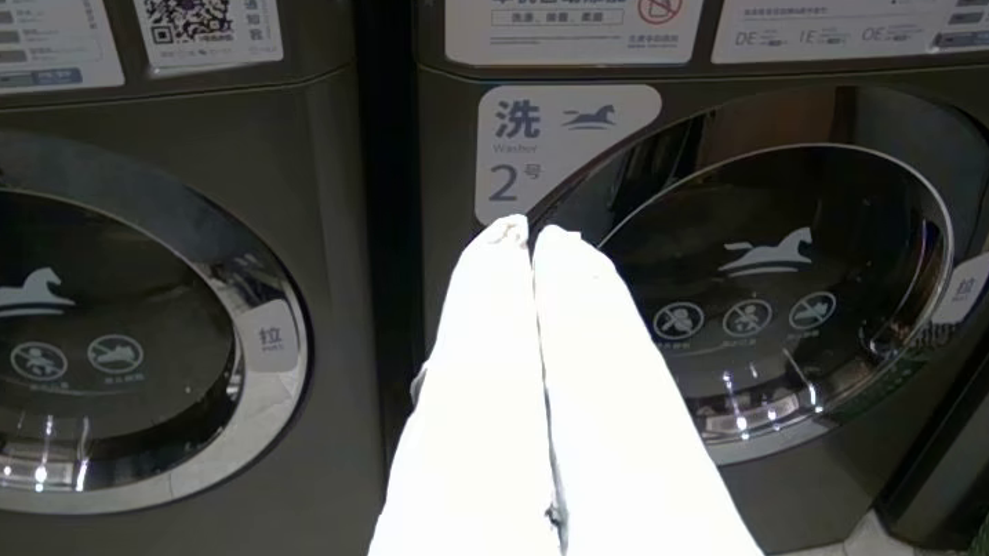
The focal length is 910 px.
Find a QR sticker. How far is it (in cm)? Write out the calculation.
Pixel: (210, 24)
Edge pixels: (137, 15), (275, 4)
Span in pixels = sqrt((275 - 137)^2 + (15 - 4)^2) = 138 px
True span ≈ 10.0 cm
Depth = focal length * true span / span in pixels = 910 * 10.0 / 138 = 65.9 cm
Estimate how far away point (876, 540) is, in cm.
140.9
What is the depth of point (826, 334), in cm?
102.0
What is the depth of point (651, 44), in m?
0.710
